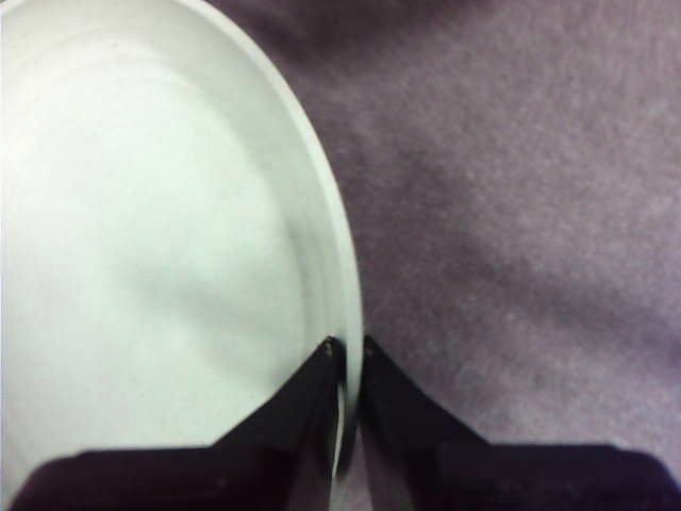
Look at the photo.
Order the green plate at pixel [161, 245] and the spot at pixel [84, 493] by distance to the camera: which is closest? The spot at pixel [84, 493]
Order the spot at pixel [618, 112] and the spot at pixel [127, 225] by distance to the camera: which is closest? The spot at pixel [618, 112]
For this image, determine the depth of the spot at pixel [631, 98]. 128 mm
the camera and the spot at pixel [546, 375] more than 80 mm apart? Yes
